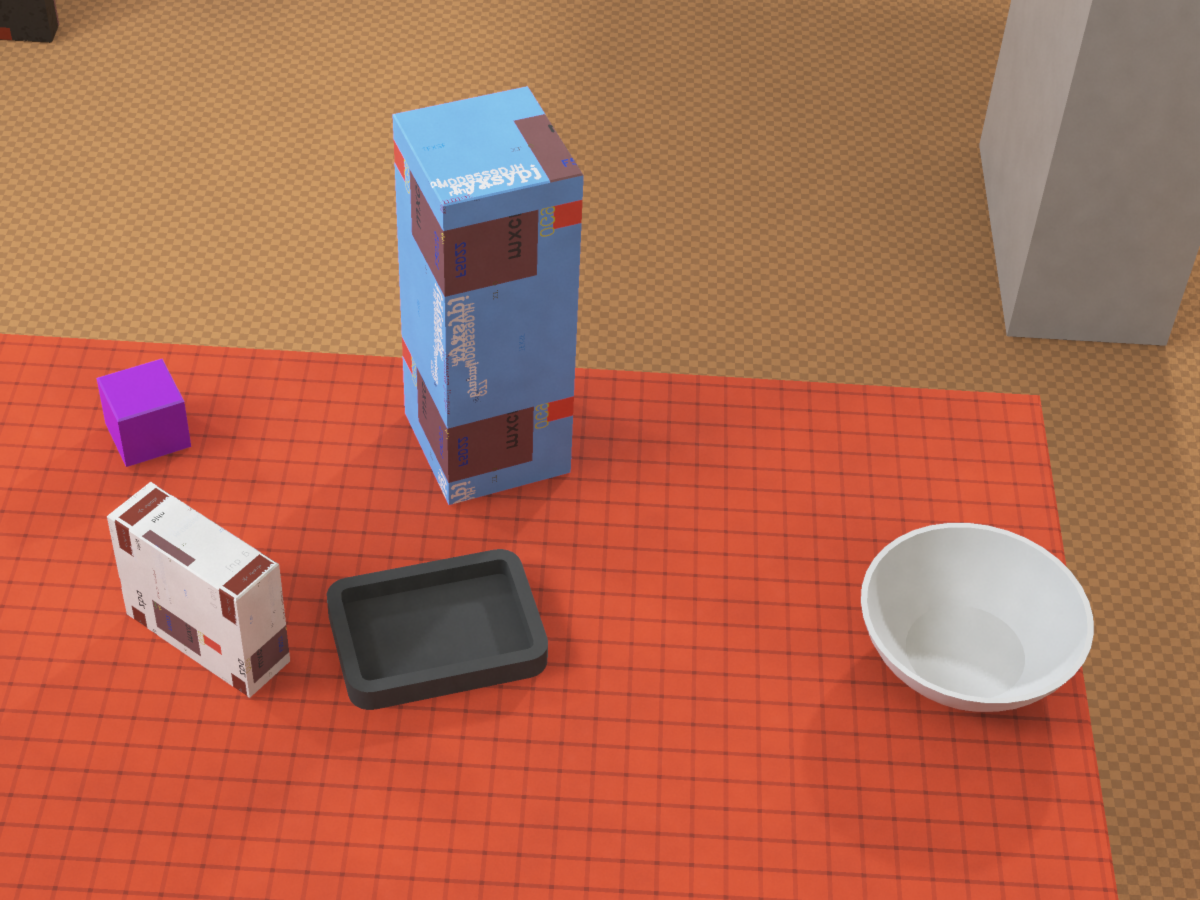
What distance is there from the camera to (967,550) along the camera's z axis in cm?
102.7

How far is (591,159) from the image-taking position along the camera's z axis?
2.462 metres

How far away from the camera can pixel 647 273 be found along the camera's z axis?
2.319 meters

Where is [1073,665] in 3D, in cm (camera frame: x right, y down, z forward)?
(22.8, 10.4, 96.3)

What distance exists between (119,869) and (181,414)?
265 mm

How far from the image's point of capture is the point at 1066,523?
81.62 inches

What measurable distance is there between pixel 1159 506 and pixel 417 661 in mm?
1295

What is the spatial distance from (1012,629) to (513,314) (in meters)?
0.300

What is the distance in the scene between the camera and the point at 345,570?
103.4 centimetres

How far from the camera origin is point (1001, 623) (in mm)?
1022

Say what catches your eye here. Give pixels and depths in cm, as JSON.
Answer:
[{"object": "tray", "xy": [436, 629], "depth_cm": 100.6}, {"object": "box", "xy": [200, 588], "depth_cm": 93.7}]

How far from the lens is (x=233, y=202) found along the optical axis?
2377 millimetres

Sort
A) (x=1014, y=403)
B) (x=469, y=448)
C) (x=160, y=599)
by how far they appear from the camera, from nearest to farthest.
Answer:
1. (x=160, y=599)
2. (x=469, y=448)
3. (x=1014, y=403)

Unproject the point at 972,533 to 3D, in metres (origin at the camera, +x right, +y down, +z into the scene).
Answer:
(0.190, 0.043, 1.023)

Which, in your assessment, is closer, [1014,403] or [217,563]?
[217,563]

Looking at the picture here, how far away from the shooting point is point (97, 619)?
3.298 feet

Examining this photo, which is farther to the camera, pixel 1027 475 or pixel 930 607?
pixel 1027 475

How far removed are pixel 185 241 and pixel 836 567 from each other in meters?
1.444
